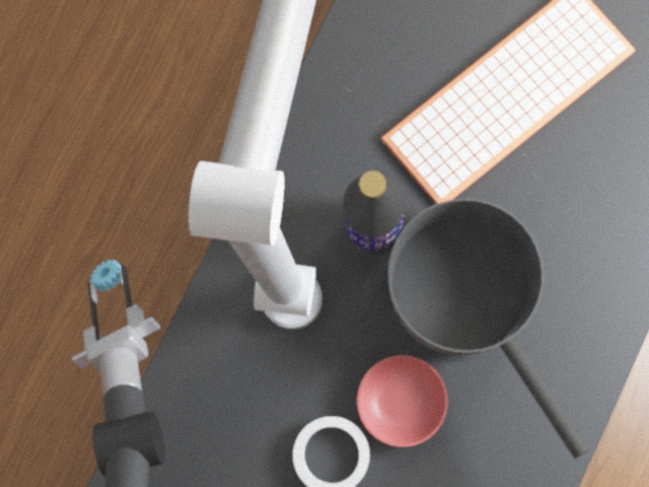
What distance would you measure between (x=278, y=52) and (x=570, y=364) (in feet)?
2.417

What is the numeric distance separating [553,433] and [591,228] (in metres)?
0.288

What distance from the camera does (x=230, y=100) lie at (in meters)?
2.407

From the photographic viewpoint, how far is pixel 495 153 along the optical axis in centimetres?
156.0

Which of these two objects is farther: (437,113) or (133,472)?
(437,113)

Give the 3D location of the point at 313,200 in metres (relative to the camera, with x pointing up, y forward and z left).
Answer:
(0.061, 1.580, 0.015)

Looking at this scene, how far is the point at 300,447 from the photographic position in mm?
1504

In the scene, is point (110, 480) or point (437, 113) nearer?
point (110, 480)

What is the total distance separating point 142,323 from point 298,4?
0.512 m

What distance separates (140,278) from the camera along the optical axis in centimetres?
235.8

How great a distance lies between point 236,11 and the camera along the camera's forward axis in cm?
243.8

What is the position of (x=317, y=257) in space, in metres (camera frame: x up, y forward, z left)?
(-0.019, 1.567, 0.009)

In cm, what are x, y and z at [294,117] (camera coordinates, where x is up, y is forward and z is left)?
(18.0, 159.9, 4.3)

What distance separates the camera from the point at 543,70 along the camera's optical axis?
1.576 m

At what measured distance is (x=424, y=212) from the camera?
145.3 cm

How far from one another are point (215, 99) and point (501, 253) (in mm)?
1034

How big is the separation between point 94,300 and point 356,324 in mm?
355

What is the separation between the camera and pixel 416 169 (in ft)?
5.134

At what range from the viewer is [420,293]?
1.548m

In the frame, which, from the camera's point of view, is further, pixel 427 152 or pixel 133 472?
pixel 427 152

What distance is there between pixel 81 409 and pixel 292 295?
43.42 inches
